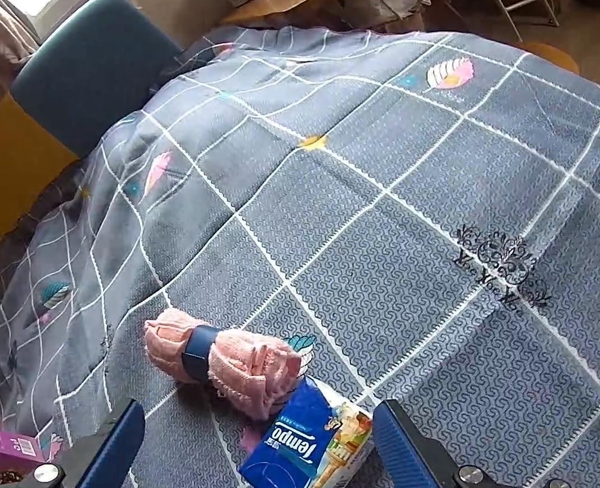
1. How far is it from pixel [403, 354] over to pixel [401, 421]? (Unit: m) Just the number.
0.104
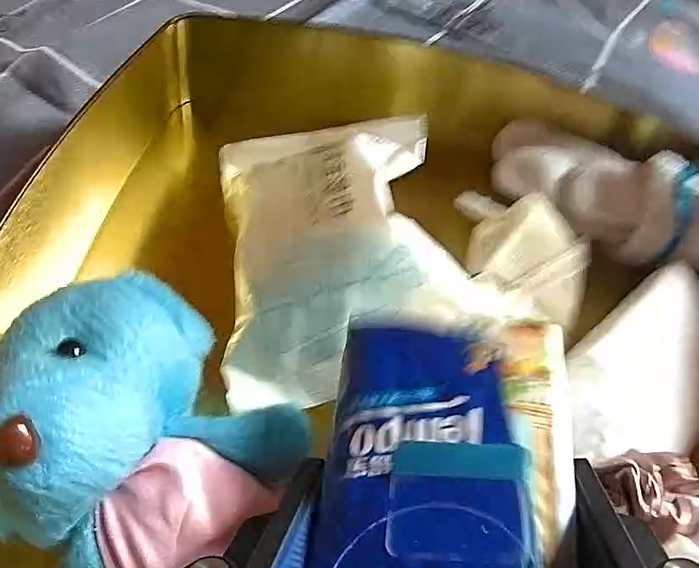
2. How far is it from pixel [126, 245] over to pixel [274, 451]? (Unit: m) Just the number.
0.122
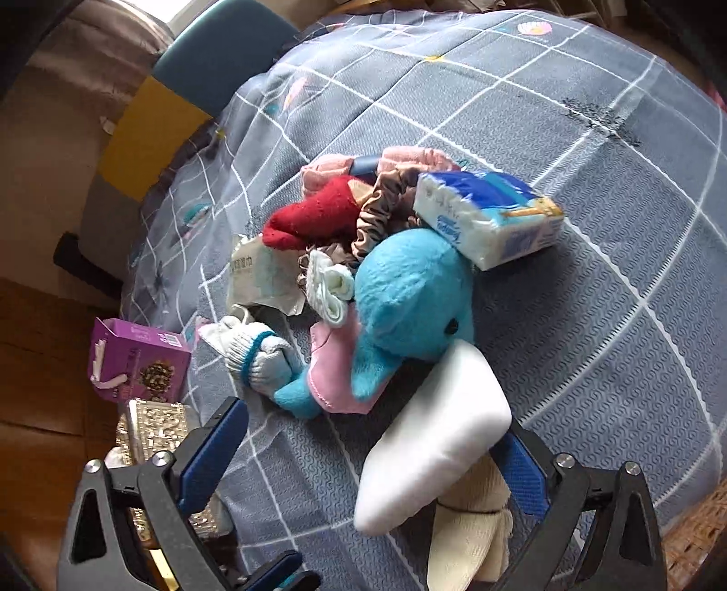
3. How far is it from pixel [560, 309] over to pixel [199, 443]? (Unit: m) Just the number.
0.181
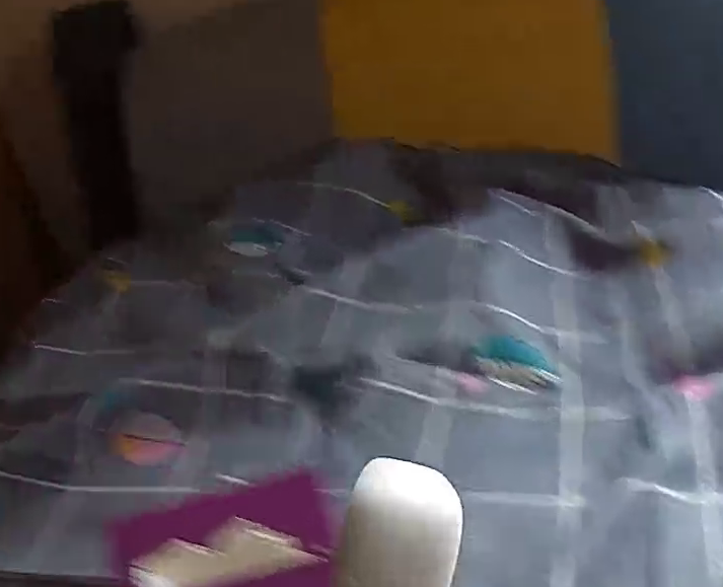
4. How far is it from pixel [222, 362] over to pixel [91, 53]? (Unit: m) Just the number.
0.829
